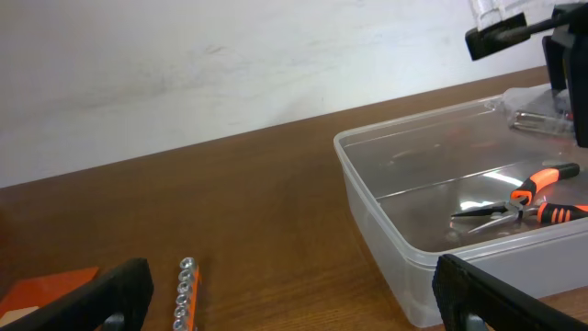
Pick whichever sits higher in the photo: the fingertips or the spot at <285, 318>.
the fingertips
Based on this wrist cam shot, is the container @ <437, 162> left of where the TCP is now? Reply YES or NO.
NO
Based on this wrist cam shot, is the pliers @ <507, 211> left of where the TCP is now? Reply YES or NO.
NO
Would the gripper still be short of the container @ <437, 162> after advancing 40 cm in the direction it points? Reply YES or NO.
NO
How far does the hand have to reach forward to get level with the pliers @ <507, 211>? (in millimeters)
about 188 mm
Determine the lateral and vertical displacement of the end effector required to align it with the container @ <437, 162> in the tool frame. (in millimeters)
right by 173 mm, down by 82 mm
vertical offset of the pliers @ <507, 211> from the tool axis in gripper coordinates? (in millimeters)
down by 108 mm
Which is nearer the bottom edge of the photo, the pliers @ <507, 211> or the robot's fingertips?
the robot's fingertips
